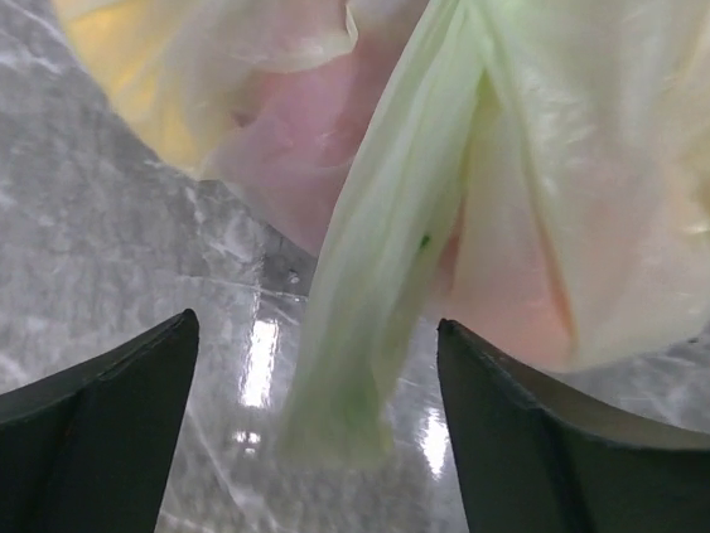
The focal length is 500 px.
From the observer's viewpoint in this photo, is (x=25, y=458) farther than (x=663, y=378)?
No

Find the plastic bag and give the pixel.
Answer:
(540, 154)

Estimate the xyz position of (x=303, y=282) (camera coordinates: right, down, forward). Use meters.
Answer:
(-0.026, 0.008, 0.247)

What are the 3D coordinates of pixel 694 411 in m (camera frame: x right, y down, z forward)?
(0.177, 0.076, 0.261)

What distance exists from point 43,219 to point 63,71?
0.074 m

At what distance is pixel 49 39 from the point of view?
23.2 centimetres

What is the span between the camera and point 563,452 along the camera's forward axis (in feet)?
0.224

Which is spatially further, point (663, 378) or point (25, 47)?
point (663, 378)

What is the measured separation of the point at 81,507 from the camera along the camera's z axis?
82 mm

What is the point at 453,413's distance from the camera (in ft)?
0.430

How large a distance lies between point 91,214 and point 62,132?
1.66 inches

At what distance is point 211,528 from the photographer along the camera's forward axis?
26.1cm

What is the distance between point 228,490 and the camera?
25.9 cm

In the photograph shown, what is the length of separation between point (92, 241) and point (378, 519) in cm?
20.9

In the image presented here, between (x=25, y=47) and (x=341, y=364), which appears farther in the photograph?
(x=25, y=47)

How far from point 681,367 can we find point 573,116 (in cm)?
20.8

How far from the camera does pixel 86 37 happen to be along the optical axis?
0.562ft

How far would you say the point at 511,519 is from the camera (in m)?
0.088
